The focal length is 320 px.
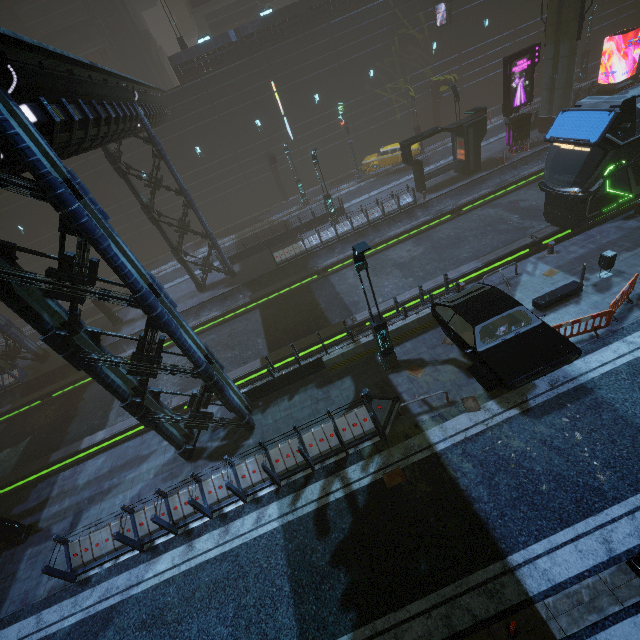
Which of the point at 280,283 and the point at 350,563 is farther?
the point at 280,283

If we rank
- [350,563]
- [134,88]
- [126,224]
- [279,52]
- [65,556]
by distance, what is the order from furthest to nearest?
1. [126,224]
2. [279,52]
3. [134,88]
4. [65,556]
5. [350,563]

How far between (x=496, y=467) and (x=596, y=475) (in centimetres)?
217

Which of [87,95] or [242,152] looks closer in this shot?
[87,95]

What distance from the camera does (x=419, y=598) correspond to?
7223 millimetres

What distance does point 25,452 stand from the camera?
703 inches

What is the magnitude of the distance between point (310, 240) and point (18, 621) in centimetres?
2143

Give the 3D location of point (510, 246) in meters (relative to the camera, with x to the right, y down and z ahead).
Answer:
(9.67, -3.73, 16.25)

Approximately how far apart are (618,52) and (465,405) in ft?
160

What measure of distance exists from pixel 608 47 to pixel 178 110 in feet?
150

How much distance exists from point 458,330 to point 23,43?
13427 millimetres

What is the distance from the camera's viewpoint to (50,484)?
45.2 feet

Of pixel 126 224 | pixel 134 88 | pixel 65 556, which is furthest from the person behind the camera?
pixel 126 224

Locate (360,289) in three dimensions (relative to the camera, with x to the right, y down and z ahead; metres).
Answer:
(2.41, -1.82, 19.05)

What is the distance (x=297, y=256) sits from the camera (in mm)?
22500

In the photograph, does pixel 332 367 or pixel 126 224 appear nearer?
pixel 332 367

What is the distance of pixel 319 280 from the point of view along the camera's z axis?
2141 cm

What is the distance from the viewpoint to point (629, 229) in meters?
13.8

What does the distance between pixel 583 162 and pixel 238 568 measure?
765 inches

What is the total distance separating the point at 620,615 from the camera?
20.1ft

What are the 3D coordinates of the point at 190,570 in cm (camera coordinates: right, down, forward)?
(-375, 726, 927)

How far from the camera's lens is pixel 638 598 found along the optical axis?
243 inches

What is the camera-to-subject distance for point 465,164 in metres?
23.3
